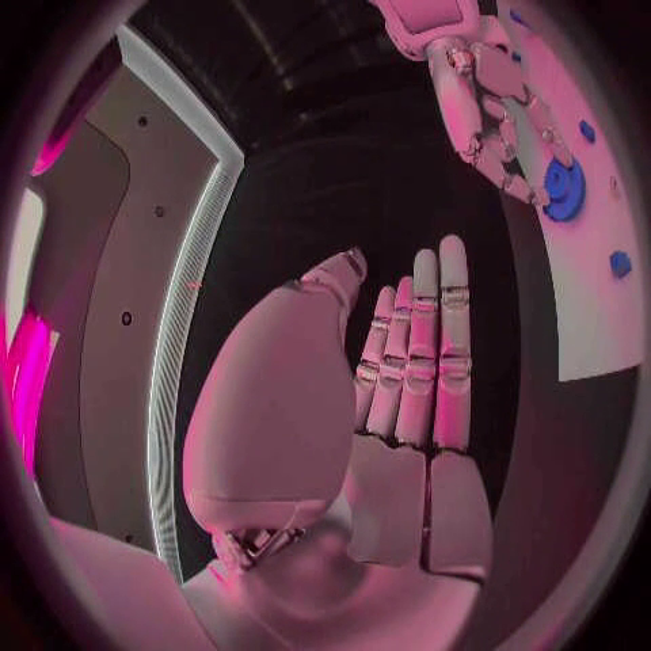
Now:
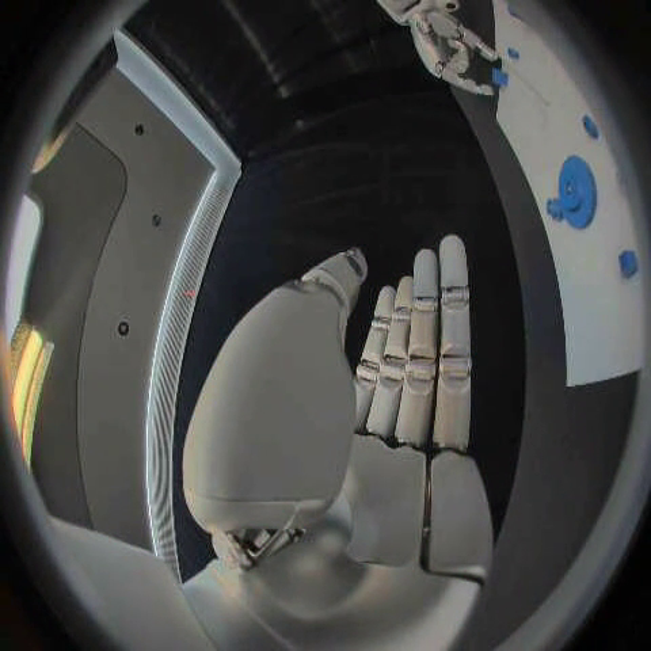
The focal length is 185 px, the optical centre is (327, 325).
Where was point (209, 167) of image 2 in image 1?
[212, 158]
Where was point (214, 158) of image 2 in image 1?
[218, 149]
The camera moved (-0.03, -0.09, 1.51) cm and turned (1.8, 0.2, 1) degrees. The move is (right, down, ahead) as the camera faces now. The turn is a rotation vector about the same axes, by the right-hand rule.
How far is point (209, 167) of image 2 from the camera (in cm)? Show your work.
In image 1: (212, 158)
Lens distortion: too large to triangulate
Depth ≈ 106.2 cm
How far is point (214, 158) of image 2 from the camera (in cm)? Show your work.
In image 1: (218, 149)
Lens distortion: too large to triangulate
Depth ≈ 105.8 cm
